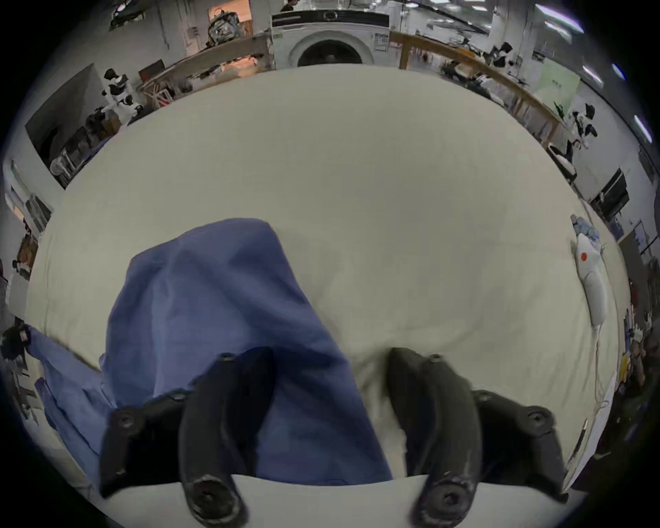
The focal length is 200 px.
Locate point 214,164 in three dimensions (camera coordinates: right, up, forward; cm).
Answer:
(-14.5, 12.5, 19.8)

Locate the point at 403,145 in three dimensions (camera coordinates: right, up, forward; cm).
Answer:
(8.9, 14.4, 19.7)

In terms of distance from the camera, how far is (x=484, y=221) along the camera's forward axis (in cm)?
17.0

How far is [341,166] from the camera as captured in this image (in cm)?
18.9

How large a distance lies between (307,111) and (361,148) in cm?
11.0

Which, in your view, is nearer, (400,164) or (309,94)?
(400,164)

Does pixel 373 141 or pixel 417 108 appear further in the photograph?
pixel 417 108

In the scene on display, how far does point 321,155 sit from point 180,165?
0.681 feet

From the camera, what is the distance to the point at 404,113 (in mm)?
221

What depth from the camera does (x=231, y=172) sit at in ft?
0.632

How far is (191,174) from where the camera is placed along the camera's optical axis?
0.645ft

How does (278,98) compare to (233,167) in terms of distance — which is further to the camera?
(278,98)

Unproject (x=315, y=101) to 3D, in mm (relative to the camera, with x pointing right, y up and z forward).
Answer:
(-22, 250, 232)

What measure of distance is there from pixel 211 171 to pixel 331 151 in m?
0.149

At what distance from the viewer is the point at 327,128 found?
8.11 inches

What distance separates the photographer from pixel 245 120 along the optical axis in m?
0.220

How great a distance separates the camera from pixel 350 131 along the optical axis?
8.03 inches

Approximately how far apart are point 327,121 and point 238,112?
0.160m

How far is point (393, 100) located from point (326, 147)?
180 millimetres

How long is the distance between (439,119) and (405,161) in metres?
0.148

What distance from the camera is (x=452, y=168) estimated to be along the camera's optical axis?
18.9 centimetres
